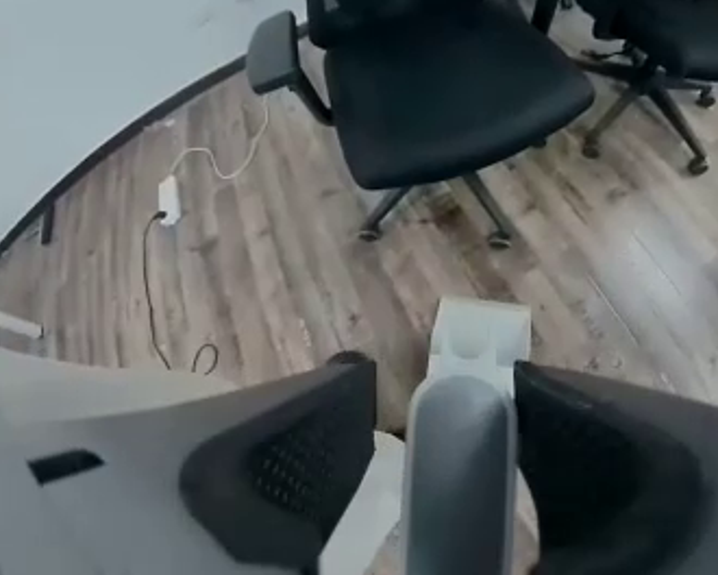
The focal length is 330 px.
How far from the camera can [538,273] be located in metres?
0.801

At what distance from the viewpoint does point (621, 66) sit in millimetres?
679

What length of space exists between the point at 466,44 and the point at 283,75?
0.410 m

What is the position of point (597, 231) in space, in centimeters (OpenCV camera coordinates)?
(66.4, -13.0, 75.8)

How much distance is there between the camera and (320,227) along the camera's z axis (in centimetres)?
105.7

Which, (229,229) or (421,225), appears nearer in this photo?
(421,225)

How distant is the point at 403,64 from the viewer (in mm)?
566

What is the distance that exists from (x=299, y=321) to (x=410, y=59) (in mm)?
765

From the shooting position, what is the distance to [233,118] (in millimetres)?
1345

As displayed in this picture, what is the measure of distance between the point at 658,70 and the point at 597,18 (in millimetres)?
390

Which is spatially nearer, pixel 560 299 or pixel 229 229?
pixel 560 299

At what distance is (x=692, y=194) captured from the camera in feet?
2.150

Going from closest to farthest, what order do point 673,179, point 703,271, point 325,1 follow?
point 325,1 → point 703,271 → point 673,179

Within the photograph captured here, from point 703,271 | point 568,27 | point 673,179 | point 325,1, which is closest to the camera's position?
point 325,1

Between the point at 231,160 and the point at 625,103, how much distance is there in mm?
1471

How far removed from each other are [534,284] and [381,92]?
62.0cm

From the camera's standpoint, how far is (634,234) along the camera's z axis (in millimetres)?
716

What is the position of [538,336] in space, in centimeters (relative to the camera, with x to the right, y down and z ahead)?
(44.7, 14.3, 77.0)

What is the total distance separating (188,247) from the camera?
1.233 m

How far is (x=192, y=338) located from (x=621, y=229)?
4.576 ft

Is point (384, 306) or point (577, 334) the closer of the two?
point (577, 334)

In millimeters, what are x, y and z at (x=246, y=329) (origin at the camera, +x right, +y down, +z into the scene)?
(-349, 137, 1066)

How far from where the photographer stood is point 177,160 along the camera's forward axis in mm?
1395
